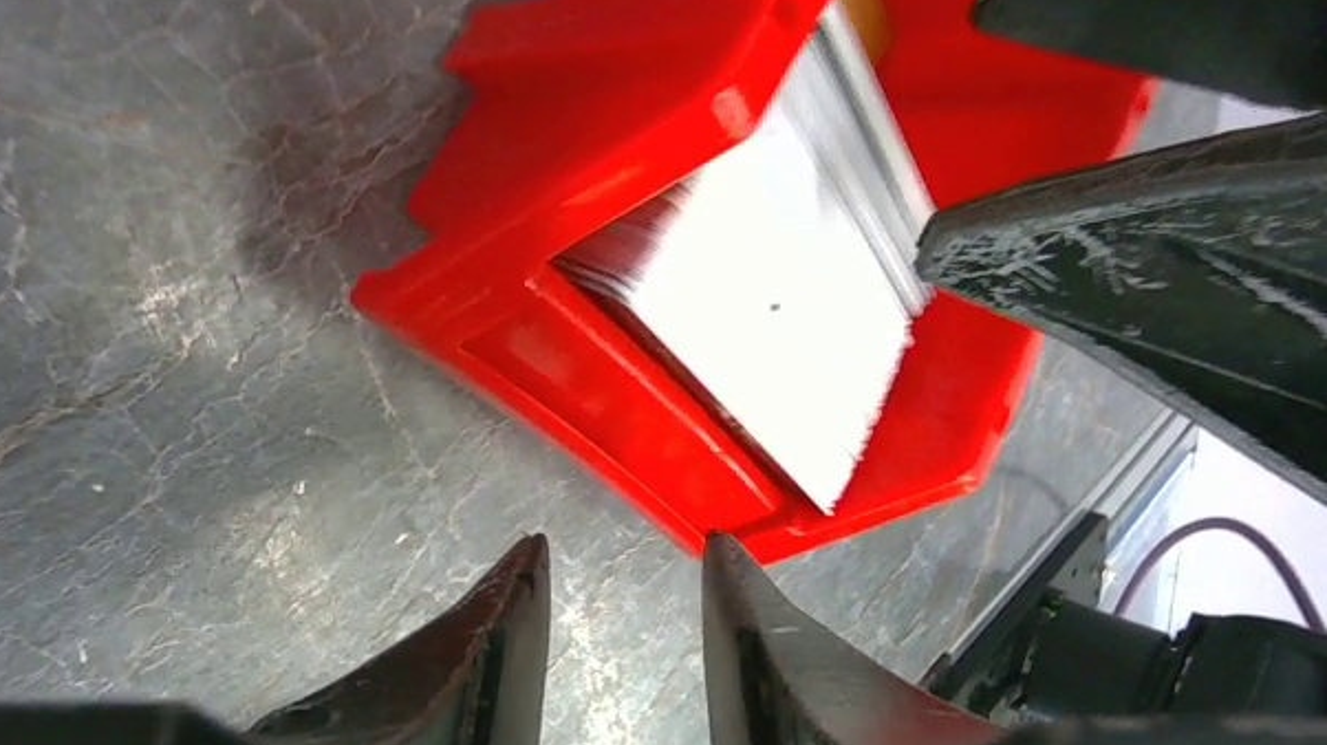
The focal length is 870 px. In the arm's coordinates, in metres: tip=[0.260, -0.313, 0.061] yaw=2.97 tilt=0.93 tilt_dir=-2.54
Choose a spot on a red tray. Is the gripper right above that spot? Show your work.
Red tray: at (613, 82)
Spot straight below the gripper: (448, 489)
Offset right in the picture ≈ 0.000 m
Offset up in the picture ≈ 0.077 m
Picture right, in the arm's axes = (cos(yaw), sin(yaw)) = (cos(2.97), sin(2.97)) = (-0.985, 0.171)
Picture up, in the arm's axes = (-sin(yaw), cos(yaw)) = (-0.171, -0.985)
Move = offset right × picture right + offset up × picture up = 0.000 × (-0.985, 0.171) + 0.077 × (-0.171, -0.985) = (-0.013, -0.076) m
Target = tip + move = (0.260, -0.313) + (-0.013, -0.076) = (0.247, -0.389) m
Length of the move = √((-0.013)² + (-0.076)²) = 0.077 m
Lined up (within 0.02 m)? 0.077 ≥ 0.02, so no
